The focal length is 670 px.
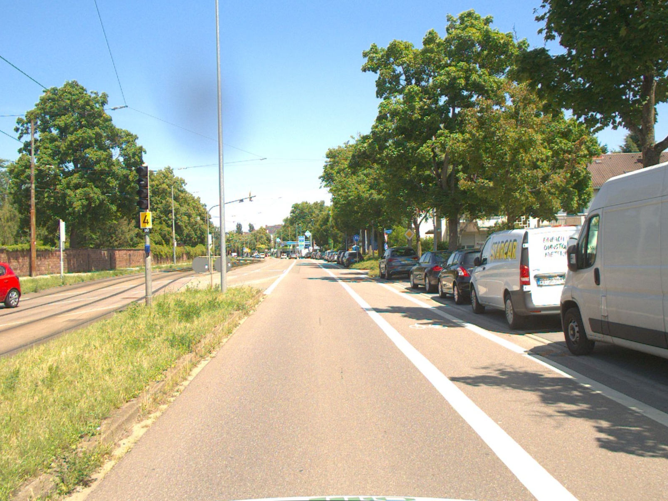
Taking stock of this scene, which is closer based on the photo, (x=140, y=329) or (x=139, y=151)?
(x=140, y=329)

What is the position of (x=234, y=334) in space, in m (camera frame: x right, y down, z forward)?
(-1.79, 1.44, 12.14)

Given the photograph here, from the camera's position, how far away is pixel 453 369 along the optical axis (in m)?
8.68

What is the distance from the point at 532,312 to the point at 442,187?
22.0m

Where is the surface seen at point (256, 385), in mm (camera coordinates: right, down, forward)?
(-860, 1444, 7530)

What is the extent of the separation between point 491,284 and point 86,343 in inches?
340

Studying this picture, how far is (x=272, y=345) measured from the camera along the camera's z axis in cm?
1068

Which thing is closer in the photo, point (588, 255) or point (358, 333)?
point (588, 255)

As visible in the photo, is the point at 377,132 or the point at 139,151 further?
the point at 139,151

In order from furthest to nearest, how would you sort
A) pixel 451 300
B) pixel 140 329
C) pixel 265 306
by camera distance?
1. pixel 451 300
2. pixel 265 306
3. pixel 140 329

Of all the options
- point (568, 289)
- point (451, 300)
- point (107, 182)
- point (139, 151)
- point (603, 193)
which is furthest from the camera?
point (139, 151)

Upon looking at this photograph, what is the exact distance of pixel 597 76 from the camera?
13287 mm

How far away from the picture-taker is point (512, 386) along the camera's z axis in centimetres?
766

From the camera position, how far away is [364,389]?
7387mm

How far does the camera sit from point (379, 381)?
7759mm

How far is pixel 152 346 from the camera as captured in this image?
9147 millimetres

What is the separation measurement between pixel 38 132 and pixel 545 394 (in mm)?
60442

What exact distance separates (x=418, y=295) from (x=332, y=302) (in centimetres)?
430

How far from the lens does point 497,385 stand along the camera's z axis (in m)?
7.59

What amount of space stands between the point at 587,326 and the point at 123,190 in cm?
5980

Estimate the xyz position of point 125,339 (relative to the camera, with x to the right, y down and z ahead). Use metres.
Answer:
(-2.99, 1.22, 9.66)

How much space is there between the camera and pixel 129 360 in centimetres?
801

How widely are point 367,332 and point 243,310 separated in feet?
13.9
